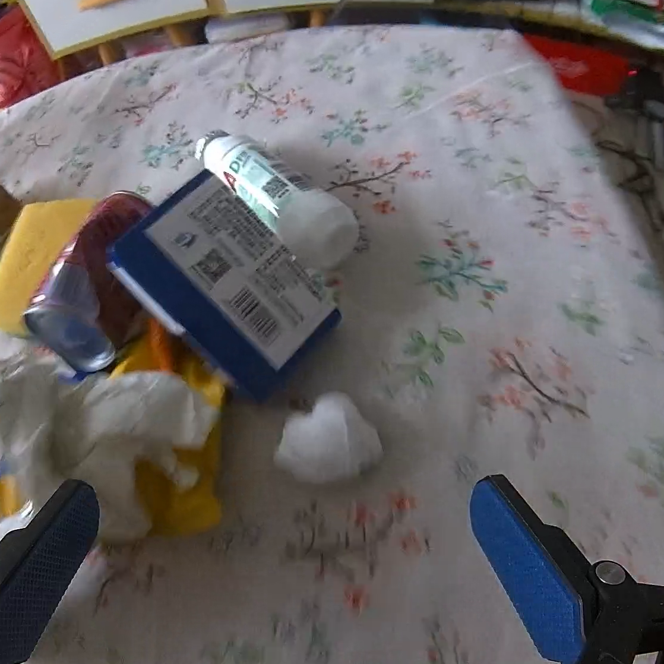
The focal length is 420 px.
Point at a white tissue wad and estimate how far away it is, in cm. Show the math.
Pixel: (327, 445)
Opposite edges: (286, 470), (364, 419)
Size in the image = sqrt((364 - 286)^2 + (470 - 419)^2) = 93 px
Real size ≈ 3.7 cm
Distance from the camera = focal length * real size / size in the image = 420 * 3.7 / 93 = 16.7 cm
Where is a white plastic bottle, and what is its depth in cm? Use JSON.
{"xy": [314, 225], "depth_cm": 18.5}
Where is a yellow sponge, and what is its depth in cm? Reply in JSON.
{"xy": [43, 230], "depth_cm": 20.8}
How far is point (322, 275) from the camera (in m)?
0.198
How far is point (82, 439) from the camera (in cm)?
12.8
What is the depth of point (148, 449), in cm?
14.0
